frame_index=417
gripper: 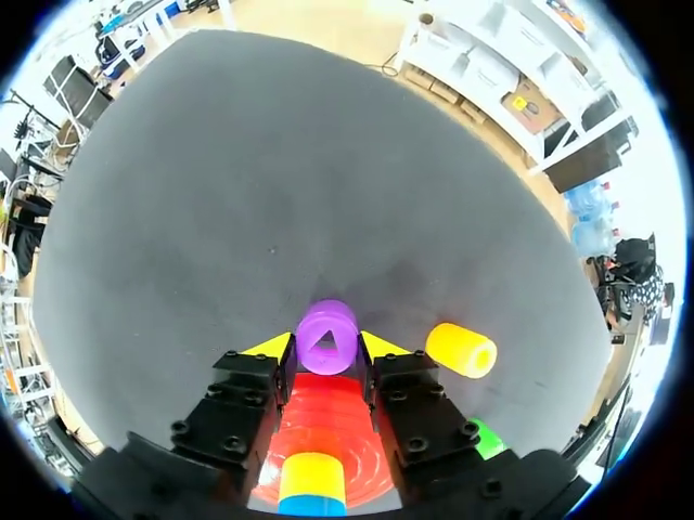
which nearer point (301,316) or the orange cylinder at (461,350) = the orange cylinder at (461,350)
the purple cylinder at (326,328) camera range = 10.3 cm
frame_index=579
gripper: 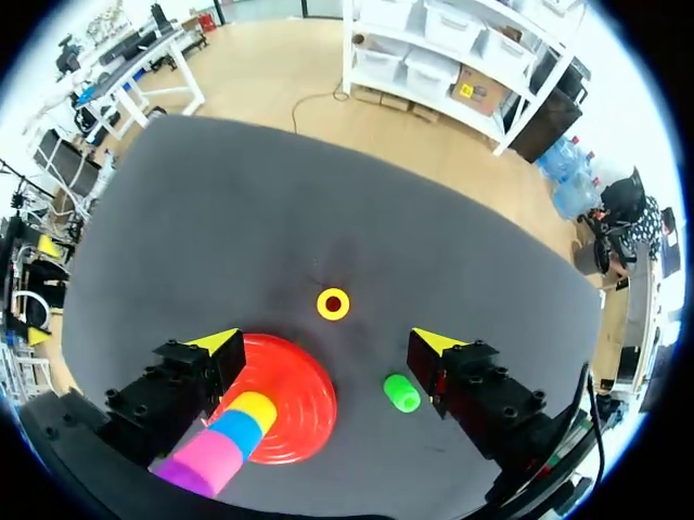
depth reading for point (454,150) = 112.5 cm
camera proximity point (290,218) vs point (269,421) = point (269,421)
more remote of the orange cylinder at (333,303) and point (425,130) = point (425,130)
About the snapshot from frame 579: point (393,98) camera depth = 116.2 cm
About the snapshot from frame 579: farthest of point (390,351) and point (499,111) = point (499,111)
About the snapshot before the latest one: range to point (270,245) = 16.0 cm
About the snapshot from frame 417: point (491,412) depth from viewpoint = 15.0 cm
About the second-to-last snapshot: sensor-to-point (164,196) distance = 16.0 cm
